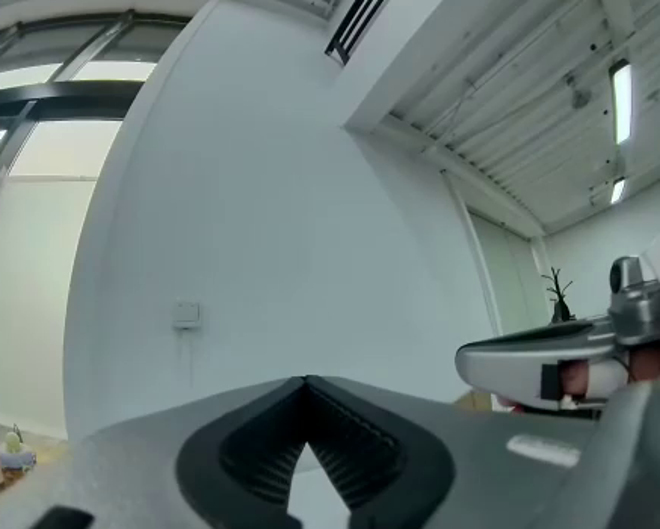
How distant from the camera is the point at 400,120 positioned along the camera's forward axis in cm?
160.0

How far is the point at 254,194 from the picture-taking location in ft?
2.77

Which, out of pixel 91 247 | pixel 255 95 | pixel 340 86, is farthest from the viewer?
pixel 340 86

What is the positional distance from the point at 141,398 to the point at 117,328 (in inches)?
8.38

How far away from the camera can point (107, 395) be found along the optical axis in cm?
39.3

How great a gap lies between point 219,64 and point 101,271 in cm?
136.6

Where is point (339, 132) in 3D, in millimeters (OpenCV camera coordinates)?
(72, -812, 1290)

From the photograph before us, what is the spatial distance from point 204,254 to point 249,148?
1.782 ft

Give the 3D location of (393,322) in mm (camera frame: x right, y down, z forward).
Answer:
(287, 259, 997)

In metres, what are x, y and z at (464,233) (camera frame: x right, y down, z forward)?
(1.093, -0.249, 1.738)

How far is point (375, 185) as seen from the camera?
127.2 centimetres

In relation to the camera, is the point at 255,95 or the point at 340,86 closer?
the point at 255,95

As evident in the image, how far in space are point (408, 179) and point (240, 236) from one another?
124.7cm

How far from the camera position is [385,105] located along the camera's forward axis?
4.008ft

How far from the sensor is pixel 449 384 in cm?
106.7

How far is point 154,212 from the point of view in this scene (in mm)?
618

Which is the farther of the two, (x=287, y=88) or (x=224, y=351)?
(x=287, y=88)

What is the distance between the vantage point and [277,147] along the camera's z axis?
0.99m

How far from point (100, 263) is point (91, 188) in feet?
2.10

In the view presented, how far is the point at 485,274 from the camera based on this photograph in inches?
64.63

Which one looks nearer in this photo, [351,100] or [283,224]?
[283,224]

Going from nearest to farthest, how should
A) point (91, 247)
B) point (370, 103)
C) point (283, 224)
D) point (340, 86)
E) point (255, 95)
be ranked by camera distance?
point (91, 247), point (283, 224), point (255, 95), point (370, 103), point (340, 86)

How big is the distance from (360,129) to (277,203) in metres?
0.91
